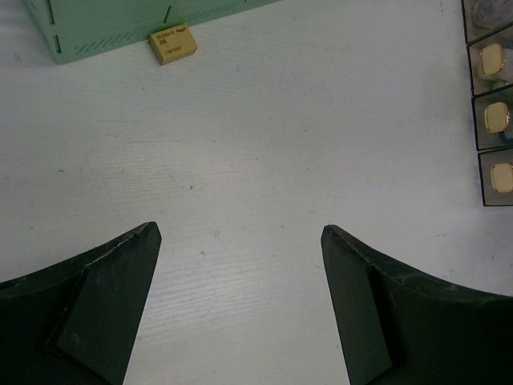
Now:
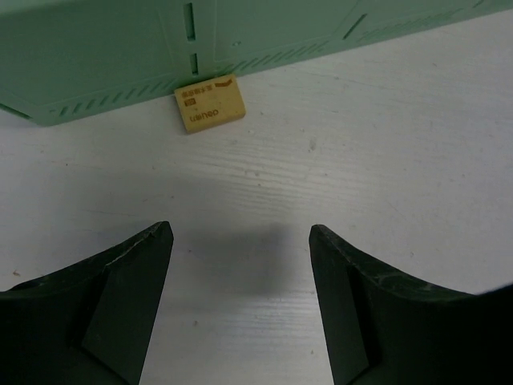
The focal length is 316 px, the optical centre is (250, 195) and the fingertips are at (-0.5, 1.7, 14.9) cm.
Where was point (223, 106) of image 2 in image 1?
[184, 44]
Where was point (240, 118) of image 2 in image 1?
[193, 53]
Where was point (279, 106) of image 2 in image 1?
[214, 45]
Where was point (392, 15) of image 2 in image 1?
out of view
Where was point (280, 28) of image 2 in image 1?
out of view
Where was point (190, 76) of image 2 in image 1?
[161, 24]
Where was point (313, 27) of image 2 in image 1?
out of view
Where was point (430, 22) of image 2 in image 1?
out of view
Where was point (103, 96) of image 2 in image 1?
[109, 37]
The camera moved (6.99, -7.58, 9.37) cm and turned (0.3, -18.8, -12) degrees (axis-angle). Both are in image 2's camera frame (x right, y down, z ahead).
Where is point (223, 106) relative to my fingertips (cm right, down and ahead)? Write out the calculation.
Match in image 1: (184, 44)
Lens distortion: small
Without the rotation = (184, 44) rotated by (-0.3, 18.8, 12) degrees = (321, 46)
Disparity in x = 321 - 223 = 98 px
Pixels from centre = 321 - 250 = 71 px
Depth = (focal length × move right - pixels from centre × move ahead) / disparity = (316 × 6.99 - 71 × 9.37) / 98 = (2208.84 - 665.27) / 98 = 1543.57 / 98 = 15.8 cm
Right of the camera = (x - centre x) × depth / focal length = (223 - 250) × 15.8 / 316 = -1.4 cm
Down from the camera = (y - centre y) × depth / focal length = (106 - 195) × 15.8 / 316 = -4.5 cm
From the fingertips = (right, down, depth) - fingertips = (-1.4, -4.5, 15.8) - (-0.5, 1.7, 14.9) = (-0.9, -6.2, 0.9) cm
Between the fingers? no
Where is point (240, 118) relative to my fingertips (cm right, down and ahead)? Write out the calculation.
Match in image 1: (193, 53)
Lens distortion: small
Without the rotation = (193, 53) rotated by (-0.3, 18.8, 12) degrees = (328, 56)
Disparity in x = 328 - 240 = 88 px
Pixels from centre = 328 - 250 = 78 px
Depth = (focal length × move right - pixels from centre × move ahead) / disparity = (316 × 6.99 - 78 × 9.37) / 88 = (2208.84 - 730.86) / 88 = 1477.98 / 88 = 16.8 cm
Right of the camera = (x - centre x) × depth / focal length = (240 - 250) × 16.8 / 316 = -0.5 cm
Down from the camera = (y - centre y) × depth / focal length = (118 - 195) × 16.8 / 316 = -4.1 cm
From the fingertips = (right, down, depth) - fingertips = (-0.5, -4.1, 16.8) - (-0.5, 1.7, 14.9) = (0.0, -5.8, 1.9) cm
Between the fingers? no
